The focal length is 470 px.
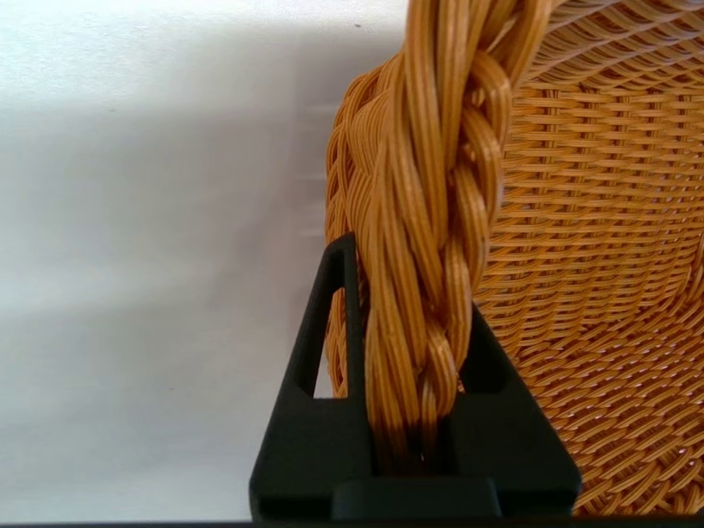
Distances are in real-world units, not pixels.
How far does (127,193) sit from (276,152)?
0.153 feet

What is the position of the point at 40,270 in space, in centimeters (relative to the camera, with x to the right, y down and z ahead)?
(-8.6, 0.2, 13.0)

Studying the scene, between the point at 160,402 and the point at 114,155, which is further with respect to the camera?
the point at 160,402

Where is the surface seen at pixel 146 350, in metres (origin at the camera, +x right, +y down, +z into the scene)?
(-0.066, 0.028, 0.151)

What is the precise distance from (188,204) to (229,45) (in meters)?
0.048

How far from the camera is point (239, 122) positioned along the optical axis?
0.145 m

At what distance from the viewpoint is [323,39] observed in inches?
5.91

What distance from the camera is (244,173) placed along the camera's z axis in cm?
15.0

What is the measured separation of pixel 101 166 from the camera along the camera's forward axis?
0.428 feet

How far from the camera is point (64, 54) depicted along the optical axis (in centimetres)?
11.9

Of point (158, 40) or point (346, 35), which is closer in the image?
point (158, 40)

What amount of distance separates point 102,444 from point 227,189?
9.3cm

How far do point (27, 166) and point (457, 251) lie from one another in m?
0.115

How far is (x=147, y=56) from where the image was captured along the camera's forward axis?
0.420 ft

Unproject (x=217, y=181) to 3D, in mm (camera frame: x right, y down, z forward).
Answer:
(-42, -26, 147)

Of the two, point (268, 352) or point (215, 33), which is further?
point (268, 352)

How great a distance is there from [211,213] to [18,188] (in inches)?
1.99

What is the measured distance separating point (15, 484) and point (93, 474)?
2.1cm

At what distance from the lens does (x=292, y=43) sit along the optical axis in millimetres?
146

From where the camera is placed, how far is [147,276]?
0.145 m

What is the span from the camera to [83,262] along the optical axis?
135mm
